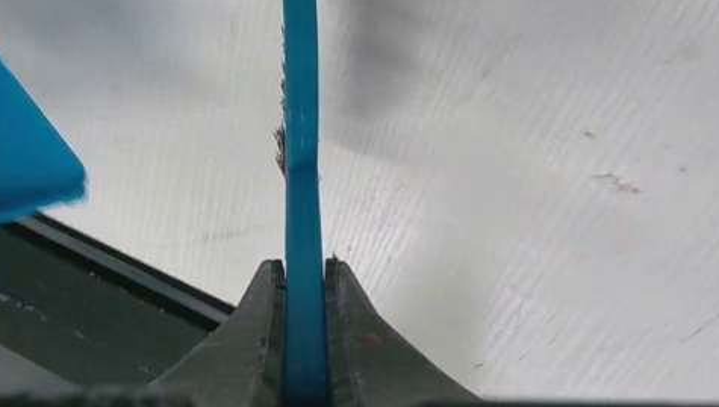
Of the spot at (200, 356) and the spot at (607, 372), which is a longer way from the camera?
spot at (607, 372)
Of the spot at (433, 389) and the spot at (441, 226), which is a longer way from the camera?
spot at (441, 226)
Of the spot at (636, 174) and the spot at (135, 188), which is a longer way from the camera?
spot at (135, 188)
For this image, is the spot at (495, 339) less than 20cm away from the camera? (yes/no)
no
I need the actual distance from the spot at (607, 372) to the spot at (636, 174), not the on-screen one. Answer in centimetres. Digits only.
11
